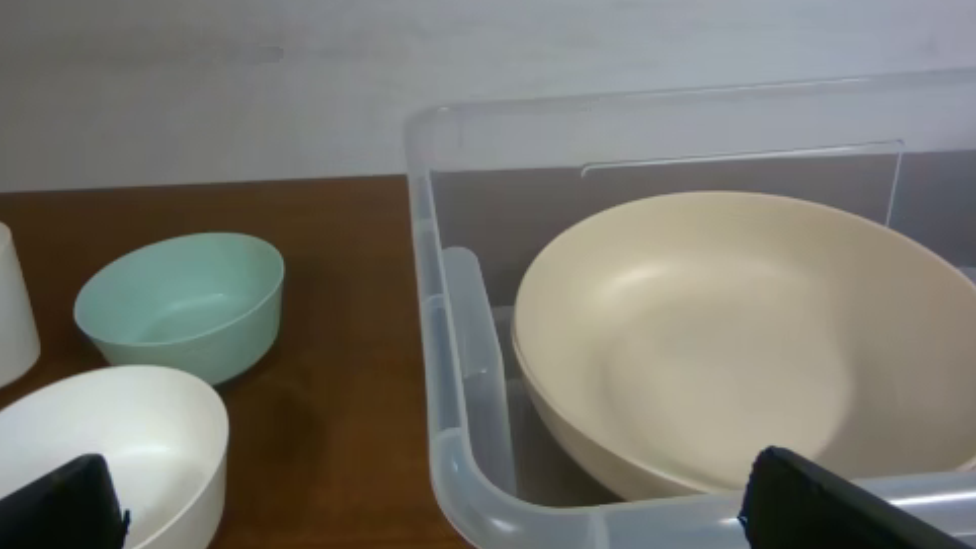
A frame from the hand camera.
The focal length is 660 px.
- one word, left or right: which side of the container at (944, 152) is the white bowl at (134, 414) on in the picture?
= left
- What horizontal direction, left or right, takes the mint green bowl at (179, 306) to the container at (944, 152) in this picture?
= right
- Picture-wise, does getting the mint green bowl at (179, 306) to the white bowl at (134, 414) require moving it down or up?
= down
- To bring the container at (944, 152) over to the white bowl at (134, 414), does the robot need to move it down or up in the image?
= down
